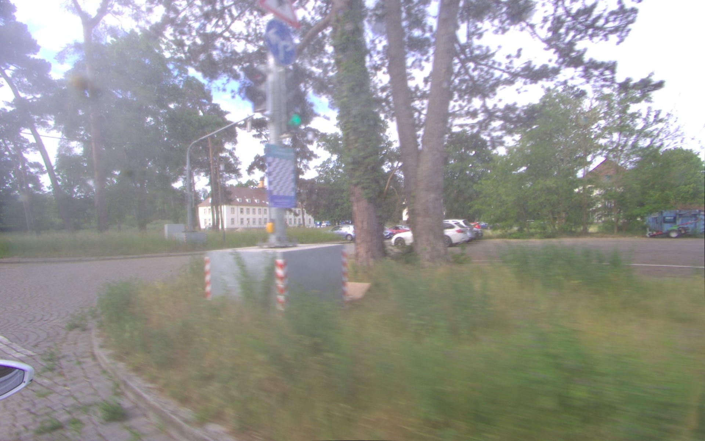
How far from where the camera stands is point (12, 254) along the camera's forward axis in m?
19.3

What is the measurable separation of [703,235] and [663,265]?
1985cm

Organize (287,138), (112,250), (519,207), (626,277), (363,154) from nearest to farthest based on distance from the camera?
(287,138), (626,277), (363,154), (112,250), (519,207)

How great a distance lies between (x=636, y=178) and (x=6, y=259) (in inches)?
1369

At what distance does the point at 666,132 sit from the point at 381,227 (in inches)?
979

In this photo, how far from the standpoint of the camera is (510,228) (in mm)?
28830

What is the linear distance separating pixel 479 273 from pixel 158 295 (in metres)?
5.66

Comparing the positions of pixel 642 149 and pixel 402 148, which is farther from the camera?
pixel 642 149

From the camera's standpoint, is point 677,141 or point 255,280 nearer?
point 255,280

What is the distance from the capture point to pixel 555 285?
516 centimetres

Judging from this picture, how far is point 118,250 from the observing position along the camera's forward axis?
20.4 meters

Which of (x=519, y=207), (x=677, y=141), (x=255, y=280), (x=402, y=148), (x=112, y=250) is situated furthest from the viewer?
(x=519, y=207)

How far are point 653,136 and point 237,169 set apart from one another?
65.6m

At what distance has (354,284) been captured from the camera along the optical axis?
6.51 meters

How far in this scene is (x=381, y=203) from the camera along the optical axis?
25.8ft

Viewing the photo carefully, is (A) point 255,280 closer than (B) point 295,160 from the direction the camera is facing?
Yes

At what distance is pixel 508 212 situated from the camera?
91.6ft

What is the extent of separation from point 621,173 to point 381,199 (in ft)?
69.8

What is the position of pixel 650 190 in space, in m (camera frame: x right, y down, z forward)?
(18.49, -2.18, 22.41)

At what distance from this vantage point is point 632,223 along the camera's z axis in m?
23.7

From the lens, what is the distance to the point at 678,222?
77.6 ft

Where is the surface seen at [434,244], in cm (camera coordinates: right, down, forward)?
(178, 36, 787)

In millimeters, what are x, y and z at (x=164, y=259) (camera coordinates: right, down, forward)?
(-8880, 1466, 17004)
